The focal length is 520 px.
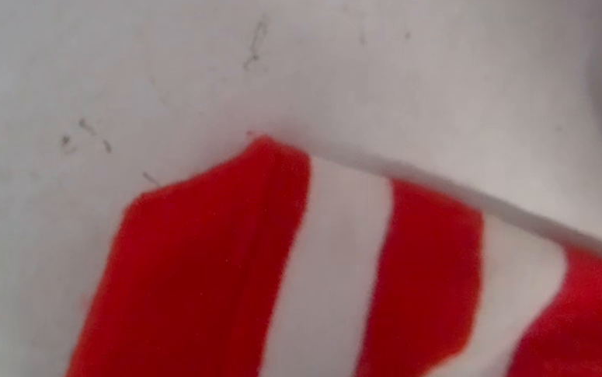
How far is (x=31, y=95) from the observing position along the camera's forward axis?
0.075m

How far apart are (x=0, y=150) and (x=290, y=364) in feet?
0.179

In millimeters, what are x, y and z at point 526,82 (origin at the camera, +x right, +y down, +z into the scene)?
(33, -15, 82)

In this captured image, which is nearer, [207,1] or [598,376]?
[207,1]

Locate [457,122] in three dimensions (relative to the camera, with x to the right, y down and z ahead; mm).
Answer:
(23, -10, 83)

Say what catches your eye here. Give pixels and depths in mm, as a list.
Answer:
- striped sock (317, 323): 83 mm

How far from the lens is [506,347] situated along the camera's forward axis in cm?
9.0

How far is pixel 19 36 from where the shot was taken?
72 millimetres

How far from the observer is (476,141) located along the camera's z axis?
0.084m

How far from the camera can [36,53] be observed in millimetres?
73

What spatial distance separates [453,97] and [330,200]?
2.4 cm

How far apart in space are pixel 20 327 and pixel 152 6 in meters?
0.056

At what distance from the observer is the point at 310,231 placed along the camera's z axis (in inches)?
3.22

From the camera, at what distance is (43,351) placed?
88mm

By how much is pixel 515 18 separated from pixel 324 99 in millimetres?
29

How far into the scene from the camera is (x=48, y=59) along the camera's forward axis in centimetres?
7.3
